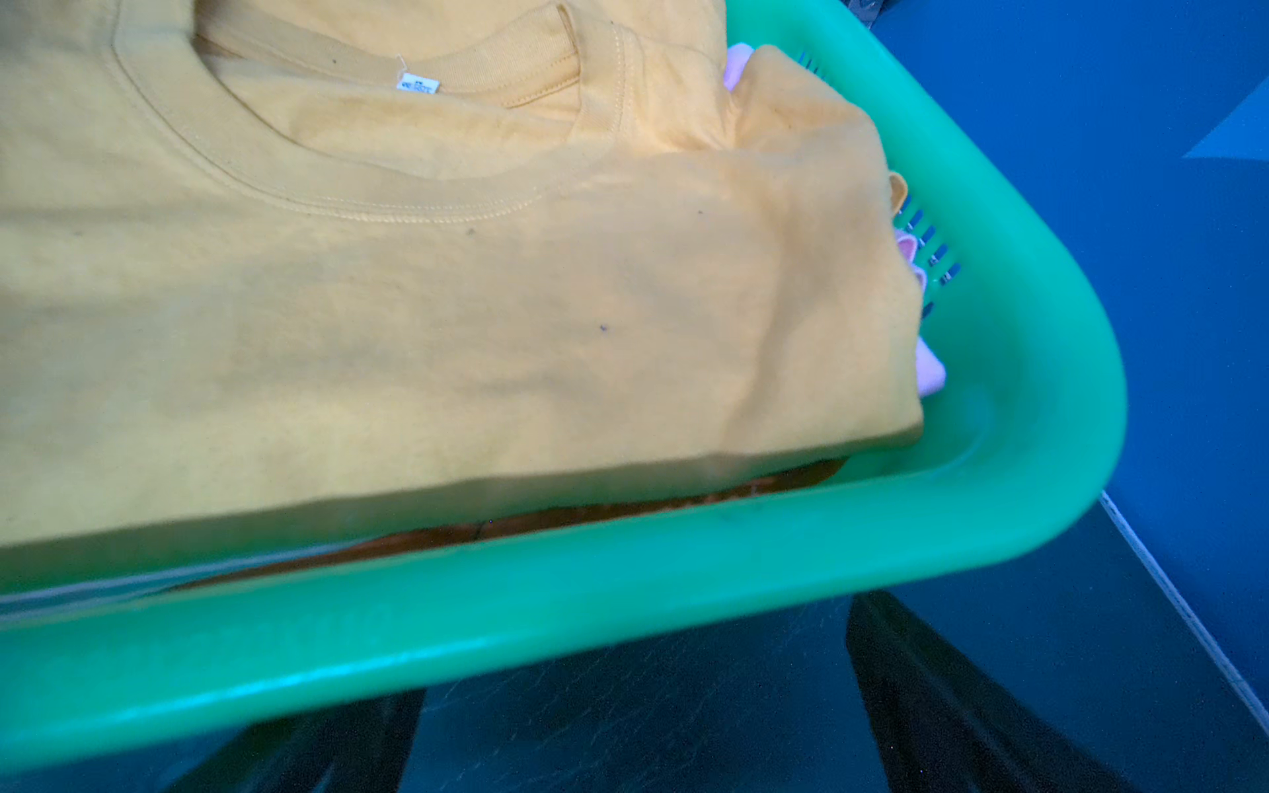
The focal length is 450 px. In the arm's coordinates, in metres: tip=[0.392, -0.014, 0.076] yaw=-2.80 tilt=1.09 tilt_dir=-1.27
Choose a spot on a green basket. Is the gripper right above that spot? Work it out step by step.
Green basket: at (121, 675)
Where the gripper would land: (635, 635)
Offset right in the picture ≈ -0.072 m
Offset up in the picture ≈ -0.011 m
Picture right, in the arm's axes = (cos(yaw), sin(yaw)) = (cos(-2.80), sin(-2.80)) = (-0.942, -0.335)
Picture up, in the arm's axes = (-sin(yaw), cos(yaw)) = (0.335, -0.942)
Move = offset right × picture right + offset up × picture up = -0.072 × (-0.942, -0.335) + (-0.011) × (0.335, -0.942) = (0.064, 0.034) m
New position = tip + move = (0.392, -0.014) + (0.064, 0.034) = (0.456, 0.020) m
Length of the move = √(0.064² + 0.034²) = 0.072 m
Lined up (within 0.02 m)? 0.072 ≥ 0.02, so no
